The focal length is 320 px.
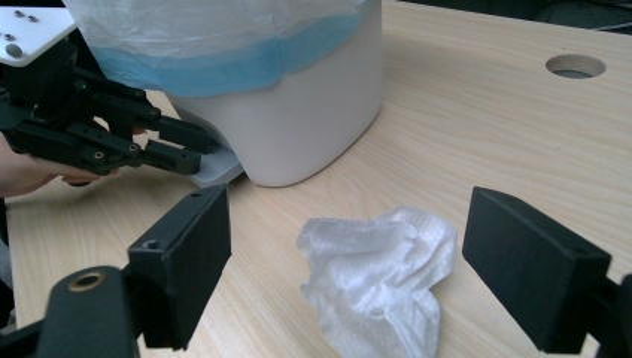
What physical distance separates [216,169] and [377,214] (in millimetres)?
136

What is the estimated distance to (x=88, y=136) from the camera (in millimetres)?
229

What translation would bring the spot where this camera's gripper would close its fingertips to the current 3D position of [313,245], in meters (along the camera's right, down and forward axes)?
(-0.009, 0.025, 0.052)

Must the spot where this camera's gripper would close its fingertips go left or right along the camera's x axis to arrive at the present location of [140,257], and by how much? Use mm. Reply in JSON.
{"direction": "left", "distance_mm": 43}

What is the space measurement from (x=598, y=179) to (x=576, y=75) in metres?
0.18

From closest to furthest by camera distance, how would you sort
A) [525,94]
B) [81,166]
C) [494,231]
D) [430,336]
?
[494,231] → [430,336] → [81,166] → [525,94]

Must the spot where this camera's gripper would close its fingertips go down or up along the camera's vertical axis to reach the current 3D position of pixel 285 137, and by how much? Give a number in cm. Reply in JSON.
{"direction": "up", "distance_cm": 4.0}

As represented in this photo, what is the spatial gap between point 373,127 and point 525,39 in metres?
0.23

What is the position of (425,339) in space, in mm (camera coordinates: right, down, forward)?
(59, 85, 172)

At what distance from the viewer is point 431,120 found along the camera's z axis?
306 mm

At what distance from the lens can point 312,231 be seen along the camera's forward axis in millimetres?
162

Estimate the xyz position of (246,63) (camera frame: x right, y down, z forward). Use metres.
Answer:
(-0.040, -0.068, 0.188)

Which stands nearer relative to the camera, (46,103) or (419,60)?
(46,103)

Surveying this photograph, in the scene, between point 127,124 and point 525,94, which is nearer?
point 127,124

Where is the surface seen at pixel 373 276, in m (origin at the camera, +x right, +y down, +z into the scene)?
(0.032, 0.053, 0.177)

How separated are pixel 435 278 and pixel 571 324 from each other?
0.406ft

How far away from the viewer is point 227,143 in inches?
10.78

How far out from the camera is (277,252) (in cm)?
23.7

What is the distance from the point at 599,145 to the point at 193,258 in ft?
1.01

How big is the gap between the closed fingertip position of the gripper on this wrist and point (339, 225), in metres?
0.05

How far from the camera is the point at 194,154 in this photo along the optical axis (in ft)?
0.83

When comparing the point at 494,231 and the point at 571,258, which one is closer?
the point at 571,258

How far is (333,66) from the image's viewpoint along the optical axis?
0.754 ft

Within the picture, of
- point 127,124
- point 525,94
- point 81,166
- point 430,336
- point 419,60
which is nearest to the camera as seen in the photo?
point 430,336

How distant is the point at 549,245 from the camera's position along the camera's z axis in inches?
2.68

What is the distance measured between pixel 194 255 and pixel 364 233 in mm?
110

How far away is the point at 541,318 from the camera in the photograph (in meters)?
0.07
